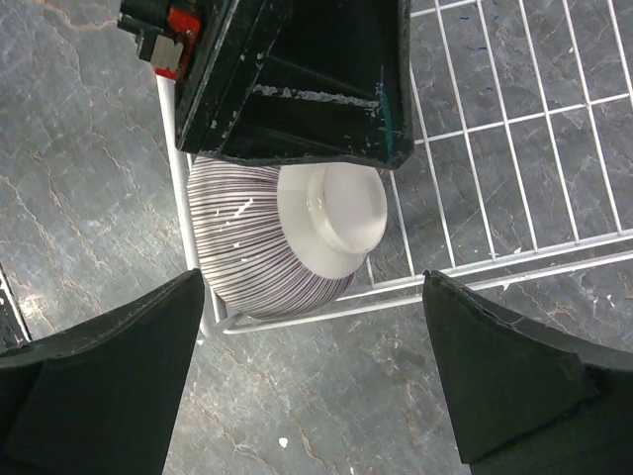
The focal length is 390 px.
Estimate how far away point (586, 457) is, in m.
0.07
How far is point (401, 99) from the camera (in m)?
0.12
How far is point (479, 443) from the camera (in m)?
0.10
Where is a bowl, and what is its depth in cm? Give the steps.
Location: (284, 235)
Opposite edges: (195, 236), (376, 244)
Apparent size = √((376 − 195)² + (244 − 236)²) = 181 px
Physical size ≈ 8.4 cm
Distance = focal length × physical size / apparent size = 390 × 8.4 / 181 = 18.1 cm
